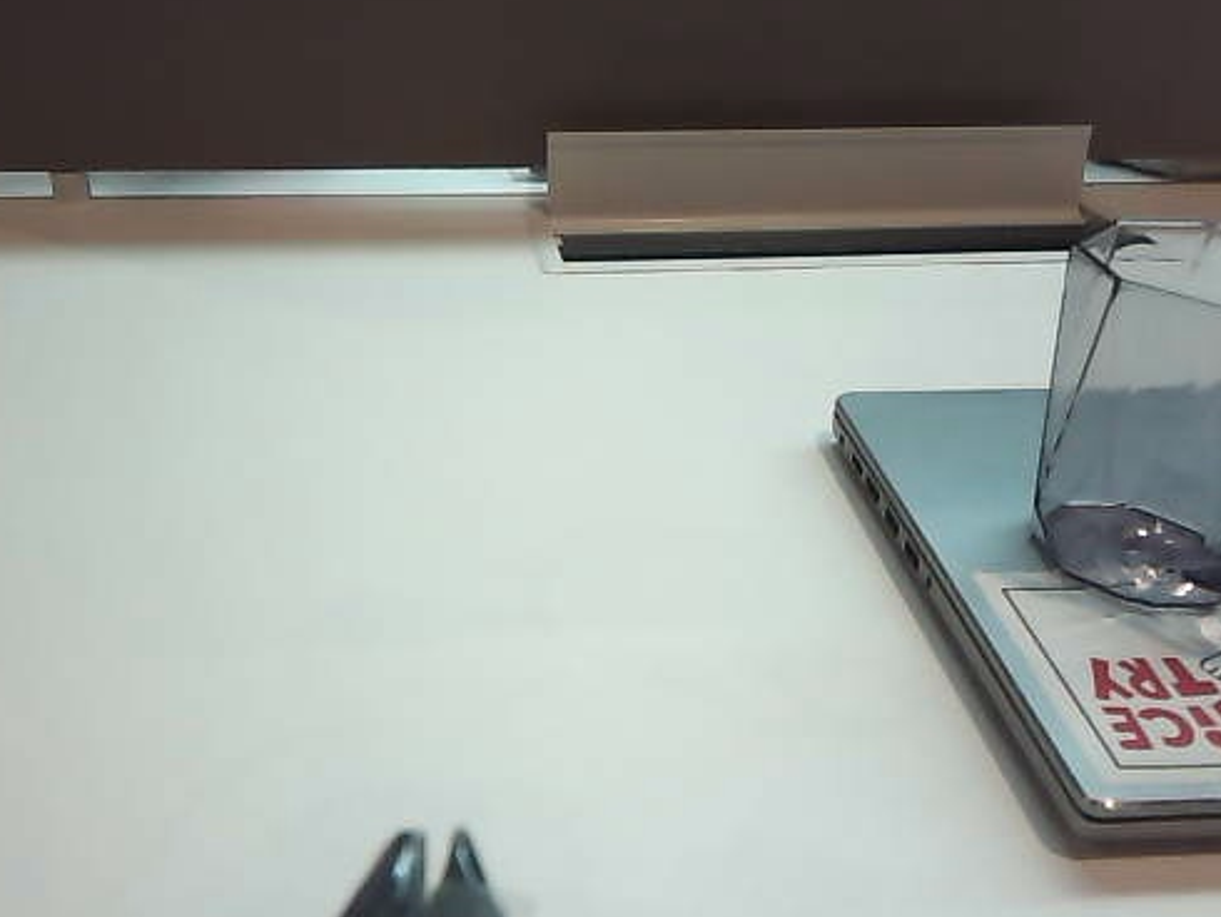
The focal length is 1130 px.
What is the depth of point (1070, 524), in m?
0.380
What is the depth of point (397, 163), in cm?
77.7
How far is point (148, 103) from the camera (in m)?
0.747
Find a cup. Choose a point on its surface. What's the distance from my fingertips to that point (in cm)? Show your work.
Where the fingertips would meet: at (434, 875), depth ≈ 9.5 cm
Cup: at (1184, 382), depth ≈ 34.0 cm
Ahead = object depth - fingertip depth = 34.0 - 9.5 = 24.5 cm
Right of the fingertips ≈ 20.1 cm
Down from the fingertips ≈ -5.0 cm
Total distance = sqrt(ahead^2 + right^2 + down^2) = sqrt(24.5^2 + 20.1^2 + (-5.0)^2) = 32.1 cm
